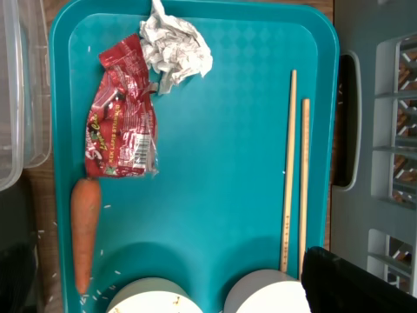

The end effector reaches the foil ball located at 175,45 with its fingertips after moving 1 cm right, 5 cm up and 20 cm forward.
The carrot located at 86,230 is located 21 cm from the end effector's fingertips.
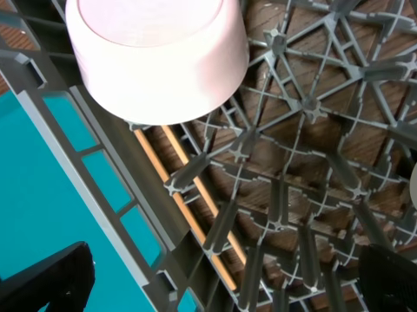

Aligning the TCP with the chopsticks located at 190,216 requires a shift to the left.
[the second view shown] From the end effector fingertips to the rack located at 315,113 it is 16 cm.
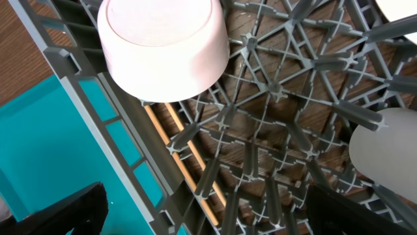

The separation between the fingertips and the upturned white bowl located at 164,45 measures 10 cm.
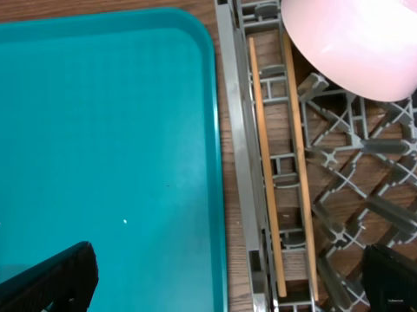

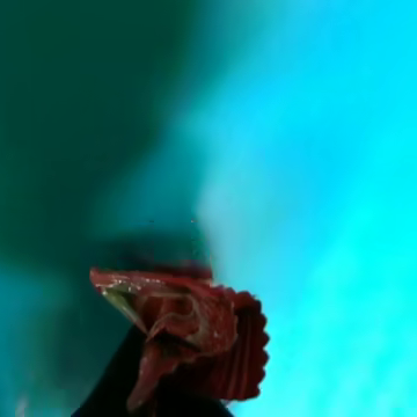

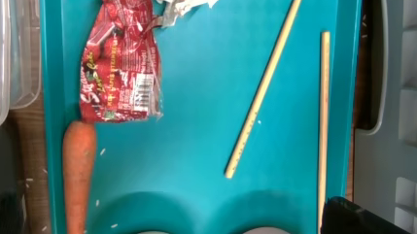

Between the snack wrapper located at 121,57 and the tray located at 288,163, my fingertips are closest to the snack wrapper.
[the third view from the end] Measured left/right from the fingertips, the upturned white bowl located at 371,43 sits 8 cm right.
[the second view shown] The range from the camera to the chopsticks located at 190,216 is 27 cm.
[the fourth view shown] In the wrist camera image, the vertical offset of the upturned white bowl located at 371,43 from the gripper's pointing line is 6 cm up.
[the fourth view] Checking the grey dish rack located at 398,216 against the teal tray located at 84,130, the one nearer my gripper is the grey dish rack.
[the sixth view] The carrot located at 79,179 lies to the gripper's left.
